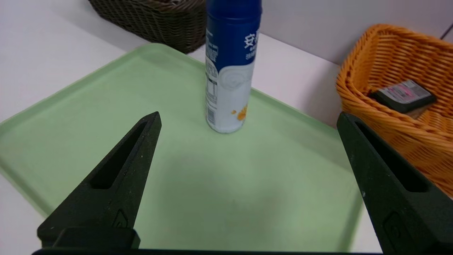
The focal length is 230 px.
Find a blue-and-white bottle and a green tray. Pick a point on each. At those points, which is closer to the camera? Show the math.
Blue-and-white bottle: at (230, 67), depth ≈ 21.1 cm
Green tray: at (106, 116), depth ≈ 29.7 cm
Comparison: 21.1 < 29.7
Closer: blue-and-white bottle
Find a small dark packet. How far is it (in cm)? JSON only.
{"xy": [403, 95], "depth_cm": 27.5}
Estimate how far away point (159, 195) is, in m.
0.236
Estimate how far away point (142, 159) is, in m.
0.092
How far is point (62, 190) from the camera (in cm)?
23.2
